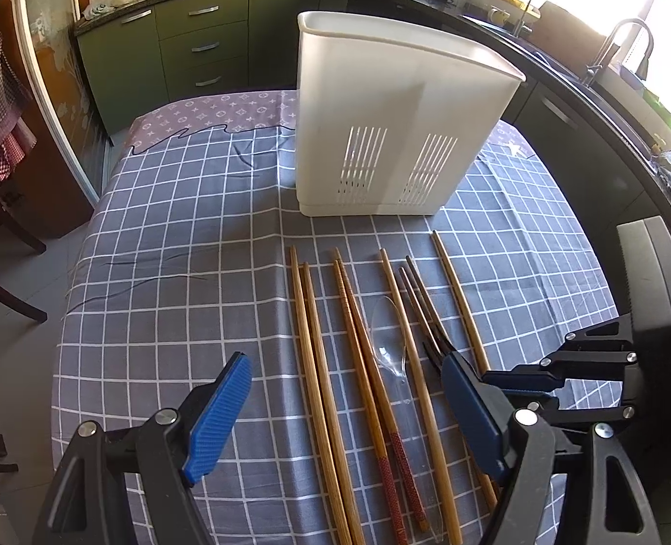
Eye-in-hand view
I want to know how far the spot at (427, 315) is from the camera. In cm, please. 22.1
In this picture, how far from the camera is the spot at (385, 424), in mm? 179
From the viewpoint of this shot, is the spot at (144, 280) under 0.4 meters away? Yes.
